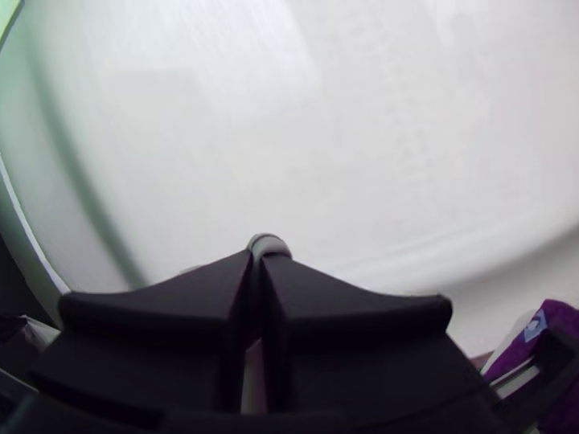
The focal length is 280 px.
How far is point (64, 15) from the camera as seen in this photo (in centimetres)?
33.5

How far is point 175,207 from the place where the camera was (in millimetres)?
504

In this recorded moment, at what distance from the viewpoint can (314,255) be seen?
491 millimetres

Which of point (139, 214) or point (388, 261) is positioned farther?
point (139, 214)

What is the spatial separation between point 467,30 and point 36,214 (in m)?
1.226

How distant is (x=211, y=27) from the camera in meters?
0.335

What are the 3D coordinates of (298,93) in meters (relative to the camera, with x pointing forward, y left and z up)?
(0.367, -0.016, 0.175)

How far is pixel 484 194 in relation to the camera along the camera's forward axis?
37.7 cm

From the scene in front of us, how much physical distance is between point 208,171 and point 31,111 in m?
0.608

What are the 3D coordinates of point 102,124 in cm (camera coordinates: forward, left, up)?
(44.9, 38.2, 18.2)

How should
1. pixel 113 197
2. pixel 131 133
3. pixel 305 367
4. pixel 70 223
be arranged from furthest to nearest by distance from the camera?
pixel 70 223 > pixel 113 197 > pixel 131 133 > pixel 305 367

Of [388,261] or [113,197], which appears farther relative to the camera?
[113,197]

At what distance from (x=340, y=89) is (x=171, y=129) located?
28.8 cm

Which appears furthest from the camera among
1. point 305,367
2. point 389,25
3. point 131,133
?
point 131,133

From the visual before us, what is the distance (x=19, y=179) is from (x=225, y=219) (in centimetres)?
82.6

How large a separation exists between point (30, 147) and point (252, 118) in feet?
2.378

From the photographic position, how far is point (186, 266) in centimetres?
57.3

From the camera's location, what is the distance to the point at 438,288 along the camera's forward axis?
1.552 ft

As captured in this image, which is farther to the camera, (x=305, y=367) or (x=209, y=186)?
(x=209, y=186)

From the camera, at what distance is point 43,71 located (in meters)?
0.409

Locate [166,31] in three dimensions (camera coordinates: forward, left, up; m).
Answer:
(0.345, 0.198, 0.303)

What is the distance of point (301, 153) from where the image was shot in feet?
1.340

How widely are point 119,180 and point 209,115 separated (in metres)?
0.269
